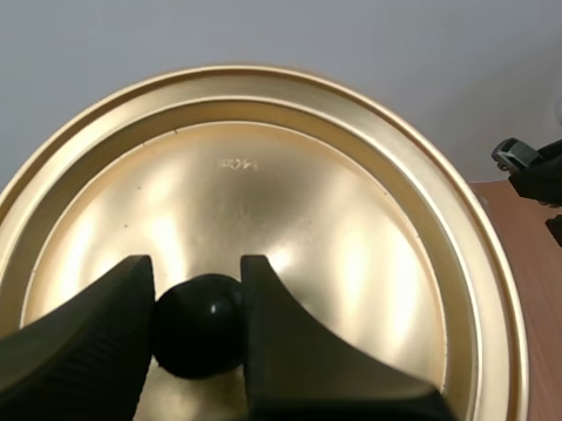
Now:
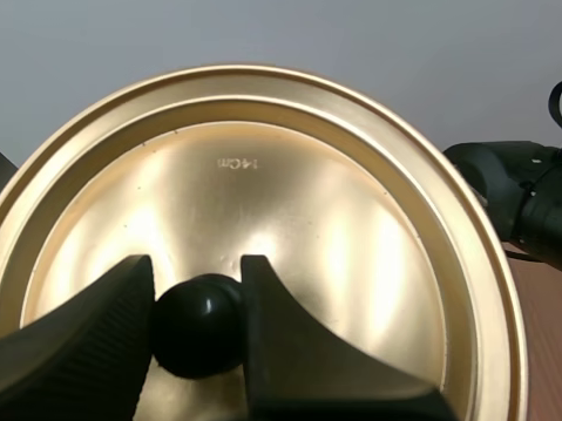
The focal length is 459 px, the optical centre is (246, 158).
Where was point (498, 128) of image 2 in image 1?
[448, 120]
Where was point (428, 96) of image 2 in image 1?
[381, 86]
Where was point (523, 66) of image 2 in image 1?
[478, 58]
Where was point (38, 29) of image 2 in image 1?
out of view
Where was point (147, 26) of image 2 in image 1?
out of view
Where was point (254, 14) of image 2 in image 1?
out of view
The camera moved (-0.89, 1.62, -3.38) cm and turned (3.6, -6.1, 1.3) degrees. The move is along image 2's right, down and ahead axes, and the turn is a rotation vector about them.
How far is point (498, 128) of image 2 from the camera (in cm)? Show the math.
Match in image 1: (448, 120)
Lens distortion: small
With the camera's turn undone = (448, 120) rotated by (-3.6, 6.1, -1.3) degrees = (508, 142)
Parallax in y = 142 − 128 = 14 px
Pixels from centre = 142 − 158 = -16 px
Depth = (focal length × move down − pixels from centre × move ahead) ÷ parallax = (459 × 1.62 − (-16) × (-3.38)) ÷ 14 = (743.58 − 54.08) ÷ 14 = 689.5 ÷ 14 = 49.2 cm
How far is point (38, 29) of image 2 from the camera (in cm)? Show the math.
Match in image 1: out of view, so can't triangulate
Depth by eye ≈ 43.7 cm
